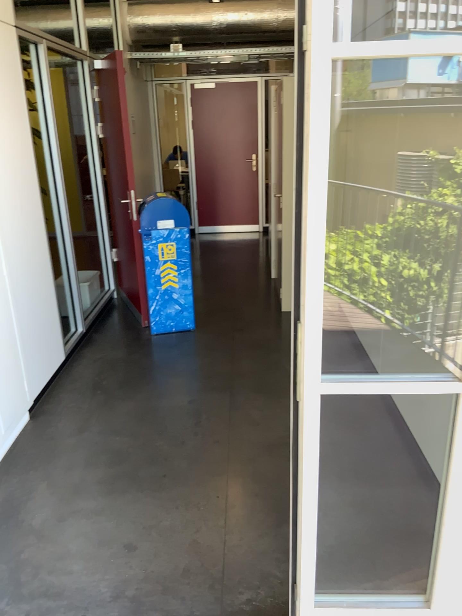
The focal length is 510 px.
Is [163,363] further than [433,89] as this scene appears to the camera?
Yes

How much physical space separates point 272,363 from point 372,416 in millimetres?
895

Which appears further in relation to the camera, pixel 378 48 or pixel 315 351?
pixel 315 351

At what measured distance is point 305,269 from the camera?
1.20 m

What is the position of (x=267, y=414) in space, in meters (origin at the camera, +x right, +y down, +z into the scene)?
(0.21, 0.65, 2.97)

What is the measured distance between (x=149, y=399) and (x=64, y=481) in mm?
811

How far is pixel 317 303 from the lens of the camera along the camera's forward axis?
1235 millimetres

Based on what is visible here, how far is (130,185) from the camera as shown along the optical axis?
12.9ft

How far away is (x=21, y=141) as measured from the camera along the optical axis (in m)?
2.87

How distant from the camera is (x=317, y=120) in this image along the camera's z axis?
1.09 metres

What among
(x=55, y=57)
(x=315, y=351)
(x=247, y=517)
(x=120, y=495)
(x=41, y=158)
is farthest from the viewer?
(x=55, y=57)

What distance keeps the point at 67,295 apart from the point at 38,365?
2.32 ft

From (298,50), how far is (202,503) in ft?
6.13

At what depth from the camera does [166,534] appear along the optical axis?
211cm

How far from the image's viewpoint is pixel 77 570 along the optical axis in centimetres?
196

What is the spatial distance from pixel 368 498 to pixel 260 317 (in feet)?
7.46

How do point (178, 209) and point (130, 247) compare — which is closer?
point (178, 209)

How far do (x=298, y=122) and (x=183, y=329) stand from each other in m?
3.10

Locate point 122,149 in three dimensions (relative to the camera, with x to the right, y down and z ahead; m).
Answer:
(-0.79, -1.12, 3.79)

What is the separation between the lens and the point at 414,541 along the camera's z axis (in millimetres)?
2035

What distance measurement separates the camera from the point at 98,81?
14.7 feet

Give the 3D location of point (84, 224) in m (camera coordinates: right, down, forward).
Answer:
(-1.35, -0.72, 4.77)

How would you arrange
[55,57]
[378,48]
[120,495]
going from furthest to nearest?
[55,57] > [120,495] > [378,48]
